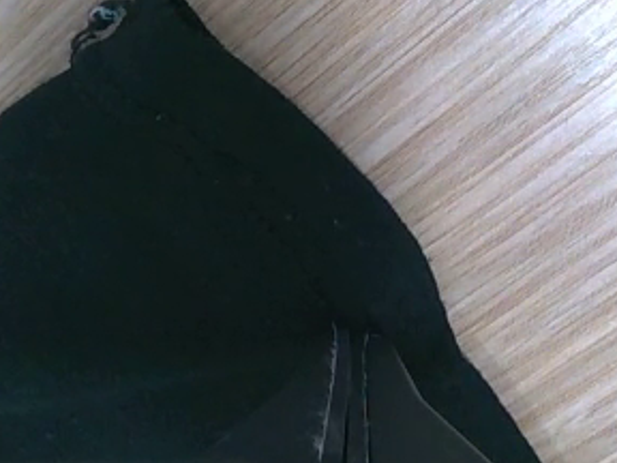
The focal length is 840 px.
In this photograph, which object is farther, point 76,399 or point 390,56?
point 76,399

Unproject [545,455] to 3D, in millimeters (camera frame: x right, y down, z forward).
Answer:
(46, 43, 158)

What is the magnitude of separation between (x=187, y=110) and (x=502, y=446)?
83 millimetres

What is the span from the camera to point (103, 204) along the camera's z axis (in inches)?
5.71

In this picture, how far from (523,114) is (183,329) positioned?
70mm

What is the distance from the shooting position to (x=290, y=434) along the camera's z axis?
9.4 cm

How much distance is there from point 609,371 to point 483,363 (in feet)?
0.08

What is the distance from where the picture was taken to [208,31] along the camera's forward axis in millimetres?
134

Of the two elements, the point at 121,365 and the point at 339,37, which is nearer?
the point at 339,37

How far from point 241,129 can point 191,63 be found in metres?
0.01

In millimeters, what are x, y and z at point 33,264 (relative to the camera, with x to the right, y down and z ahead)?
(-48, 6, 149)

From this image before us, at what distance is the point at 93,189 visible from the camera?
14.4 centimetres

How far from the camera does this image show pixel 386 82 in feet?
0.44

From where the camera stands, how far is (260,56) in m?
0.14

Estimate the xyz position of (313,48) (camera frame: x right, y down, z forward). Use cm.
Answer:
(0.1, -2.9, 13.4)

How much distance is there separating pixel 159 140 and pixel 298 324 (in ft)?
0.13

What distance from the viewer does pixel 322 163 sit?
139mm

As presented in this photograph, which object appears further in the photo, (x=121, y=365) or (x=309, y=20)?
(x=121, y=365)

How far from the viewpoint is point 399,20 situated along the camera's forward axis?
13.1cm

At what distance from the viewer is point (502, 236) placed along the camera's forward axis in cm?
14.3
